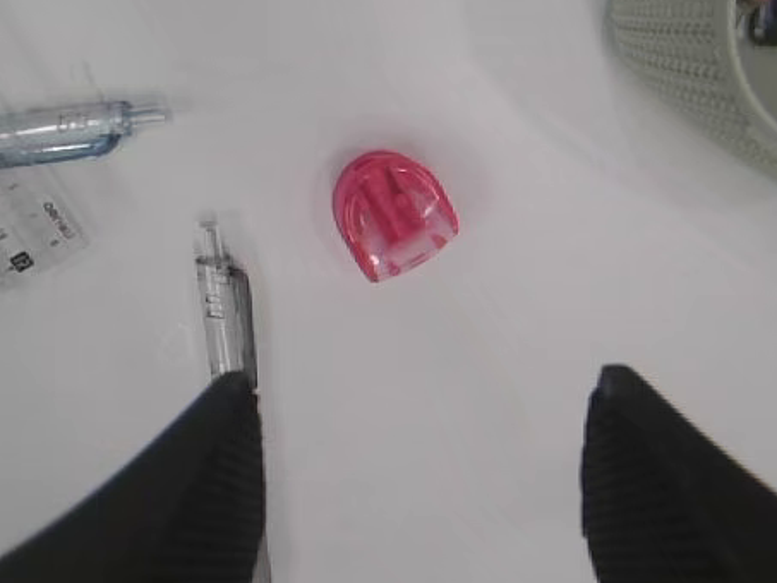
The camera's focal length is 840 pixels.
- width of the sharpener?
- 3.7 cm.
- Let me check the distance from the basket near (x=685, y=28) to the sharpener near (x=393, y=213).
- 10.7 cm.
- What's the camera's distance to the sharpener?
- 27.7 cm.
